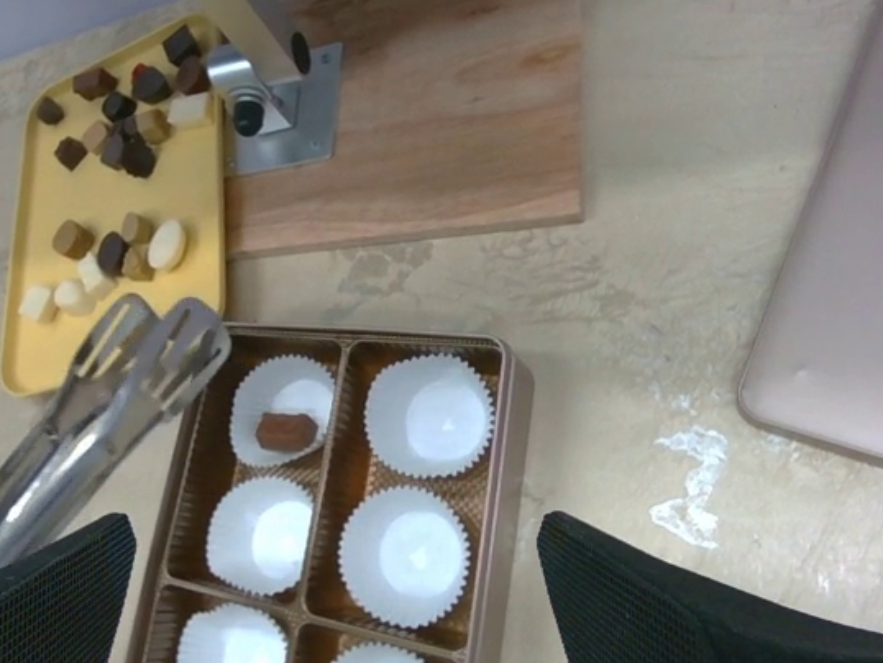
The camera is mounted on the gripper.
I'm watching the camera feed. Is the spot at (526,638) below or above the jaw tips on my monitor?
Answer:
The spot at (526,638) appears below the jaw tips in the picture.
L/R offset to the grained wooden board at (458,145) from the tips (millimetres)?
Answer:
80 mm to the right, more or less.
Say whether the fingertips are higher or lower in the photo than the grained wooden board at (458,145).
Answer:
The fingertips are lower in the photo.
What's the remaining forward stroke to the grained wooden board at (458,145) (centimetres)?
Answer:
The grained wooden board at (458,145): 35.0 cm.
